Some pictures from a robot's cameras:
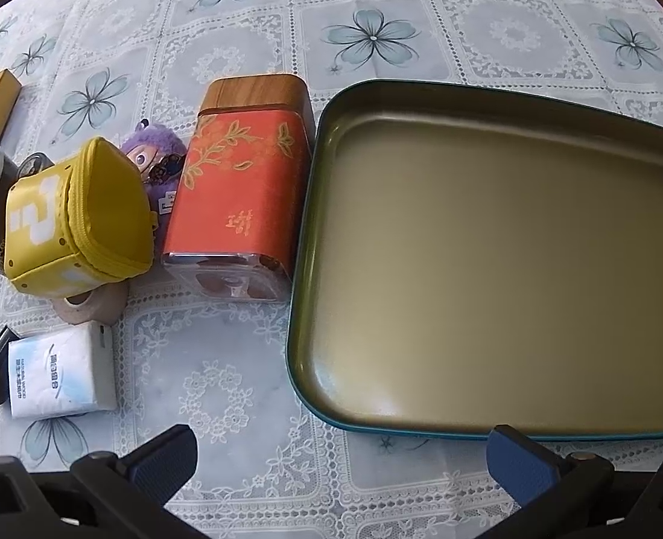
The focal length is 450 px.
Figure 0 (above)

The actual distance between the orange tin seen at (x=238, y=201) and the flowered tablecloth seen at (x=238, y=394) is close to 11 centimetres.
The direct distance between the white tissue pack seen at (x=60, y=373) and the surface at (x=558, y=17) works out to 49 centimetres.
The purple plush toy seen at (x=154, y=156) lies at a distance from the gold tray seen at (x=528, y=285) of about 24 centimetres.
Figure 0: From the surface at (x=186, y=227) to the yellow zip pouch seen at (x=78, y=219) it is 5 centimetres.
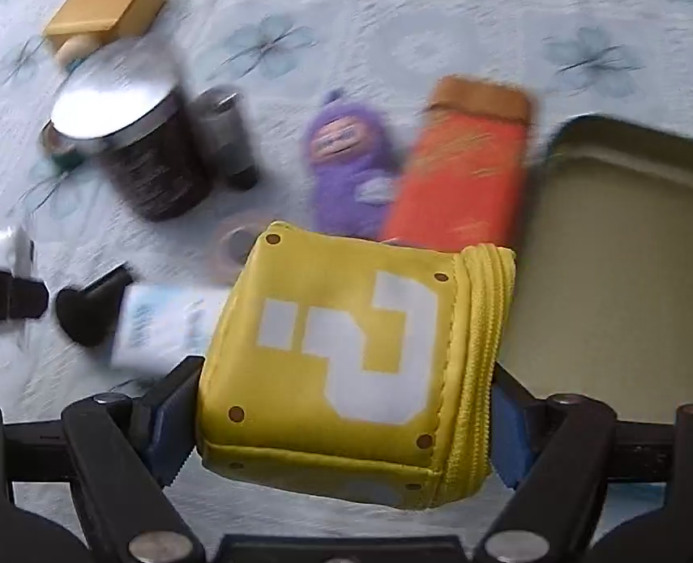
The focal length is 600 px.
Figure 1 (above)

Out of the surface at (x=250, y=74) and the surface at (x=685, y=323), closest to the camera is the surface at (x=685, y=323).
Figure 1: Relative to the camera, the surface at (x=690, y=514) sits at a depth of 6 centimetres.
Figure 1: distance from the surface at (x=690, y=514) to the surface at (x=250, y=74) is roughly 43 centimetres
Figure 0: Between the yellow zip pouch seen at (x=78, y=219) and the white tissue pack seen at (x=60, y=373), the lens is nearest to the yellow zip pouch.
